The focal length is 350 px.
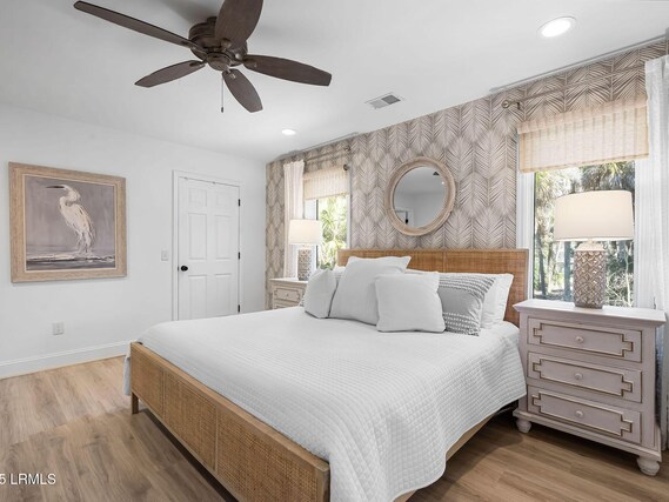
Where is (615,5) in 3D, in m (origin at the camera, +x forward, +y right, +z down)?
(1.79, 1.47, -1.28)

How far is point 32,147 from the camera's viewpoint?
130 inches

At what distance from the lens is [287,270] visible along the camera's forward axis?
4621mm

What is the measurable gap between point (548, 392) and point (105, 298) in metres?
4.13

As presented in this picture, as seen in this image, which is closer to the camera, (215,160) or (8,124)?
(8,124)

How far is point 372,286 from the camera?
7.94 feet

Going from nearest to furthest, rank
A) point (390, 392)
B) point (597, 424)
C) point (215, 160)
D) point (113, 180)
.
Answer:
point (390, 392)
point (597, 424)
point (113, 180)
point (215, 160)

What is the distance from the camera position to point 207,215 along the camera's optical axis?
457 cm

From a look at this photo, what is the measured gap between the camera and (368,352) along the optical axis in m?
1.72

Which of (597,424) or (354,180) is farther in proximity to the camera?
(354,180)

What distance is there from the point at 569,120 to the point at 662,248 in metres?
1.02

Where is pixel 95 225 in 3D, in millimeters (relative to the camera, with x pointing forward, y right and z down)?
(3662, -2493, -270)

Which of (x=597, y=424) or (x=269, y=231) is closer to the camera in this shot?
(x=597, y=424)

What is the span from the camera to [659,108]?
2.04 meters

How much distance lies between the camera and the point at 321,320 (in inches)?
99.6

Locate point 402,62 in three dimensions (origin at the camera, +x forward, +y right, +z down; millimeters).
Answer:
(2372, 468, -1287)

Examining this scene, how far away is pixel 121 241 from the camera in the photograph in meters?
3.84

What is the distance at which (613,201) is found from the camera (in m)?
1.98

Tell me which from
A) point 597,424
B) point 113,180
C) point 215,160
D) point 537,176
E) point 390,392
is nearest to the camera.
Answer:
point 390,392

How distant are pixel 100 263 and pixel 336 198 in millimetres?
2707

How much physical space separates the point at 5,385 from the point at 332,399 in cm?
340

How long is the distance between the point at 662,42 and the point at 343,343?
2.65 meters

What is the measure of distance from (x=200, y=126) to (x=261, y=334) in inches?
101
